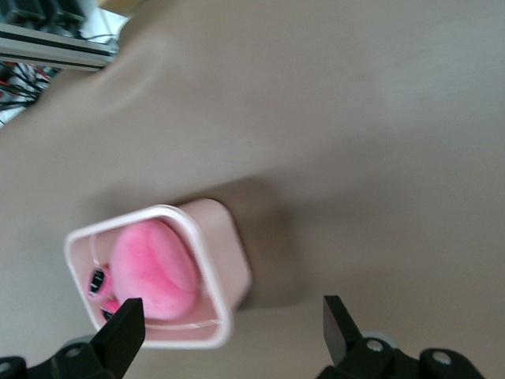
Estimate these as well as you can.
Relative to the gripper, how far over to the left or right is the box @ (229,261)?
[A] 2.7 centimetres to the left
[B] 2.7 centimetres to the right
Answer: A
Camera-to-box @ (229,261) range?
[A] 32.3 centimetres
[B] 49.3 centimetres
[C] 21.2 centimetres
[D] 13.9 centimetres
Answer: B
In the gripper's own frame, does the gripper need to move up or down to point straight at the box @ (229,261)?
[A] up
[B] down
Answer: B
